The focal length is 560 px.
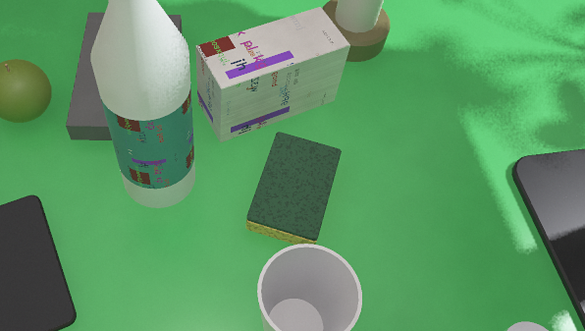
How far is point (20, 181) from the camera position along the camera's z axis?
55.9 centimetres

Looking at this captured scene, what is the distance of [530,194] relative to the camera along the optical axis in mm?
615

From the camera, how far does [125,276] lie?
0.521 meters

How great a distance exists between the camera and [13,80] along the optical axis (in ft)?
1.808

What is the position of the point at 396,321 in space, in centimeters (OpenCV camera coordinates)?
(9.6, 14.6, 53.2)

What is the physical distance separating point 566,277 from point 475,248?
0.284 feet

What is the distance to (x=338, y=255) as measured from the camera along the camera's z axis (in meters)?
0.456

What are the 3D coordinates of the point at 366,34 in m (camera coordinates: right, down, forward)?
(0.088, -0.157, 0.681)

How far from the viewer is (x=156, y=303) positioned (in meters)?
0.511

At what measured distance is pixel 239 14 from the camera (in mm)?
725

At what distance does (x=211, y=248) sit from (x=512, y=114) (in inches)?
15.51

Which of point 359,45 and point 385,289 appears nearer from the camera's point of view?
point 385,289

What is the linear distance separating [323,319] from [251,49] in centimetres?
27.4

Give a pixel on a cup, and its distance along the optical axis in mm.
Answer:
[307, 300], 524 mm

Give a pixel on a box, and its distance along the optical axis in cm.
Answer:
(269,73), 55.5 cm

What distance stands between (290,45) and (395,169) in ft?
0.584

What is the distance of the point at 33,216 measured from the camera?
532 millimetres

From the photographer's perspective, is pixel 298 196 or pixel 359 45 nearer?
pixel 298 196
